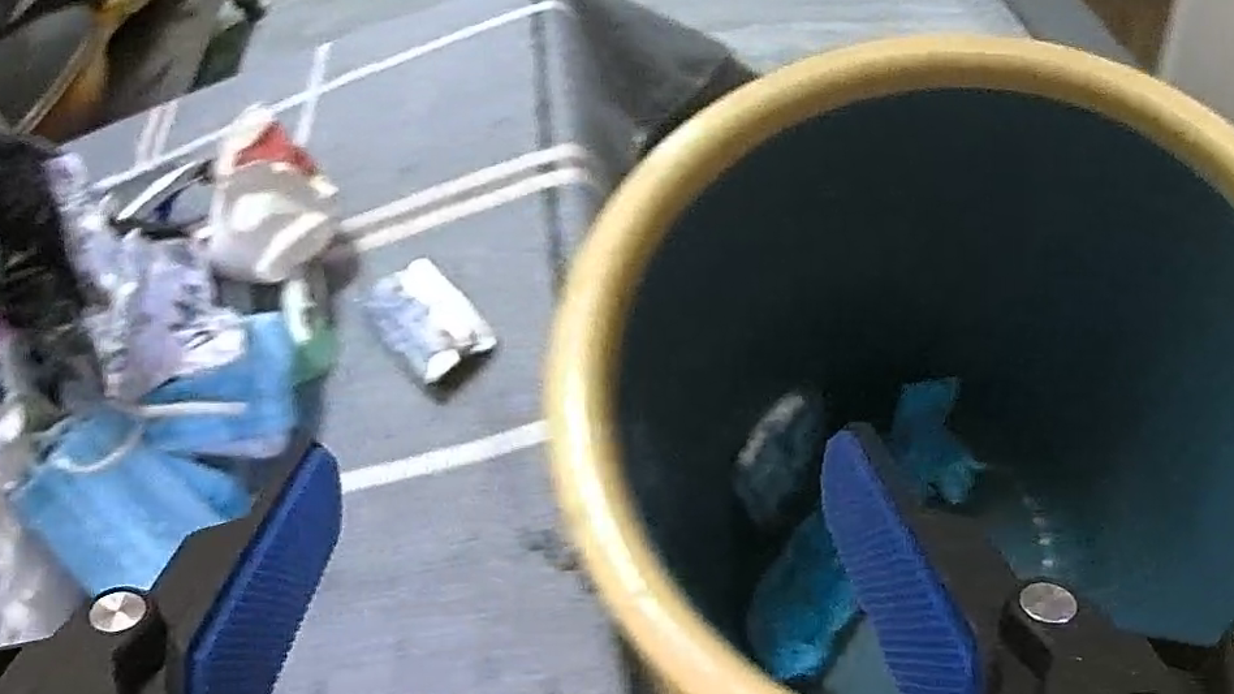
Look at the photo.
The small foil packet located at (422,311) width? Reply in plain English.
To grasp the small foil packet located at (422,311), the gripper must open about 3.3 centimetres.

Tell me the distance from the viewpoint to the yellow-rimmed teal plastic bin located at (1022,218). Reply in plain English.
Measured from the camera, the yellow-rimmed teal plastic bin located at (1022,218) is 29.7 centimetres away.

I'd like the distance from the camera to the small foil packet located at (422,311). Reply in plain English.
The camera is separated from the small foil packet located at (422,311) by 28.5 centimetres.

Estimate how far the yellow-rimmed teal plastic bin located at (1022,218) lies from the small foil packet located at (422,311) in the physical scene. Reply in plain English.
Taking depth into account, the small foil packet located at (422,311) and the yellow-rimmed teal plastic bin located at (1022,218) are 24.2 centimetres apart.

